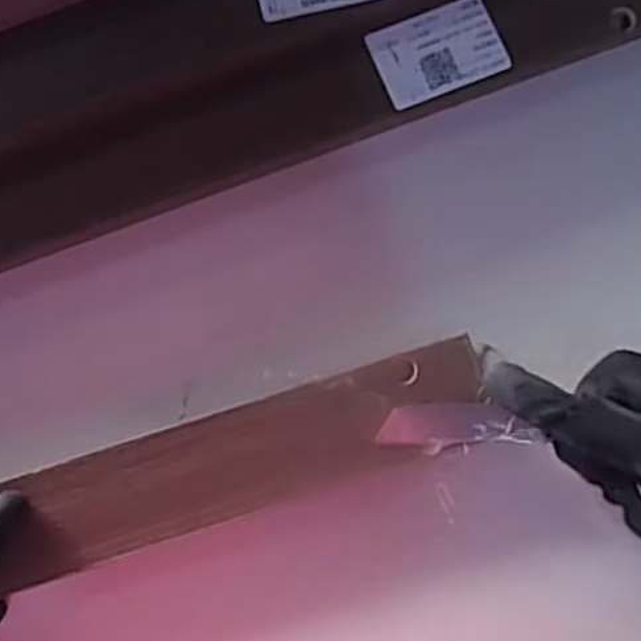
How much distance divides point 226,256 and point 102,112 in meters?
0.09

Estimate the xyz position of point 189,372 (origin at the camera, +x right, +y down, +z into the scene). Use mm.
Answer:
(-62, 23, 374)

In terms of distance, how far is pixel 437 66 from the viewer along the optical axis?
387mm

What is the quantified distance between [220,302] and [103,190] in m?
0.08

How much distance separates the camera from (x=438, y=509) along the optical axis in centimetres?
37.6

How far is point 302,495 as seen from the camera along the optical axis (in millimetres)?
368

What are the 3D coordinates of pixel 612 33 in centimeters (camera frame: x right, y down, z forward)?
(13.7, -13.8, 40.2)

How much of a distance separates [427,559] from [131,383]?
6.04 inches

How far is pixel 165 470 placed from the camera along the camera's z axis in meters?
0.36

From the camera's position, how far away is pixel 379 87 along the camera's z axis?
0.38m

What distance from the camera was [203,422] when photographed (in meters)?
0.36

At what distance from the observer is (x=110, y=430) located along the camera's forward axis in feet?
1.23

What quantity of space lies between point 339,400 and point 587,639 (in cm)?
14.9

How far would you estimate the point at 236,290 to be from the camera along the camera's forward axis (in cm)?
37.3

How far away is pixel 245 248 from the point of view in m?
0.37

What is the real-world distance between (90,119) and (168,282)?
0.09 metres

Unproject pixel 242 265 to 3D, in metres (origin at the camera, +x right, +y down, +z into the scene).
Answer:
(-0.037, -0.026, 0.372)

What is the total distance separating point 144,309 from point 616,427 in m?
0.20
